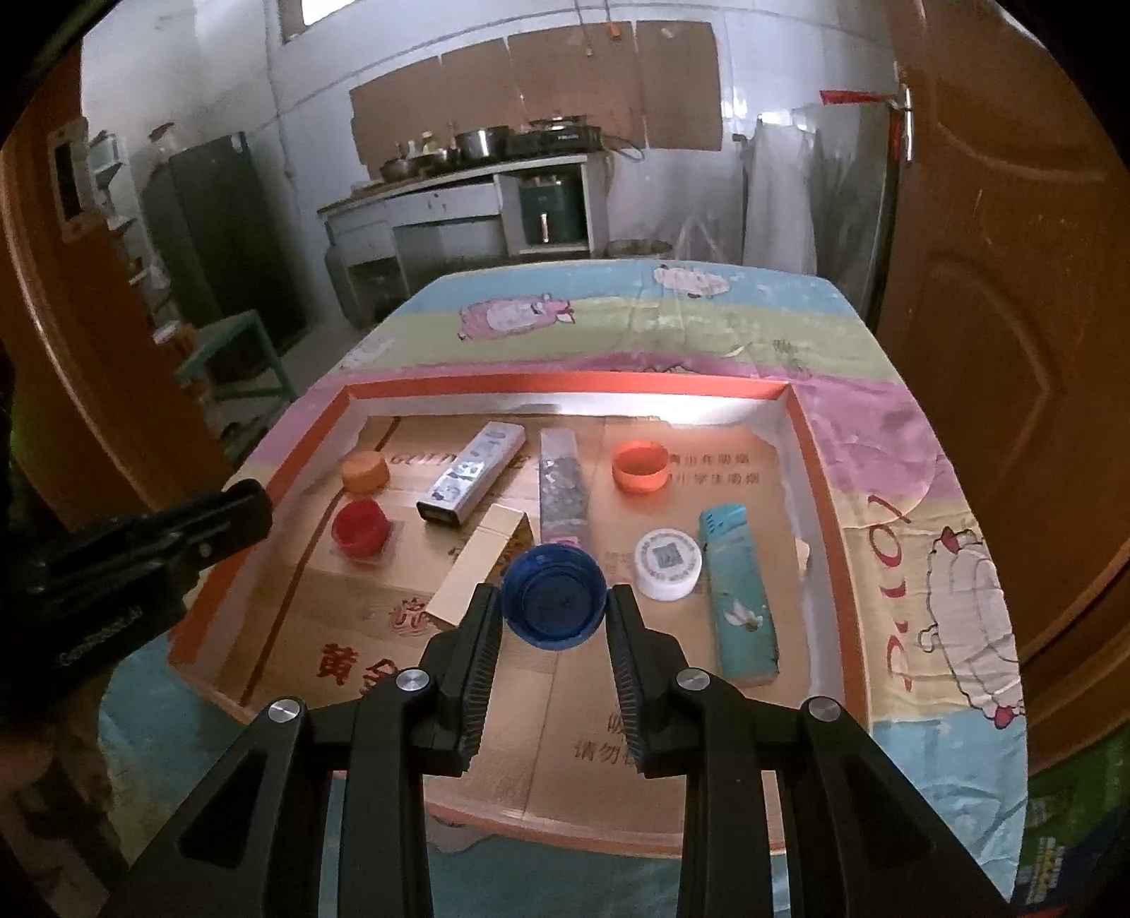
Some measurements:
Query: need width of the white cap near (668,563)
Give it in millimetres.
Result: It's about 28 mm across.
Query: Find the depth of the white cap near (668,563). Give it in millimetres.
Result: 171 mm, roughly.
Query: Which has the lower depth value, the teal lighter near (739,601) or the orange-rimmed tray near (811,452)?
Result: The nearer one is the teal lighter.
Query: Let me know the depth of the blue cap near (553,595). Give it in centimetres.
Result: Its depth is about 11.8 cm.
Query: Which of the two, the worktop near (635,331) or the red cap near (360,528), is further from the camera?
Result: the worktop
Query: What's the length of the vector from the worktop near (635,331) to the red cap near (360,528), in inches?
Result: The distance is about 10.5 in.
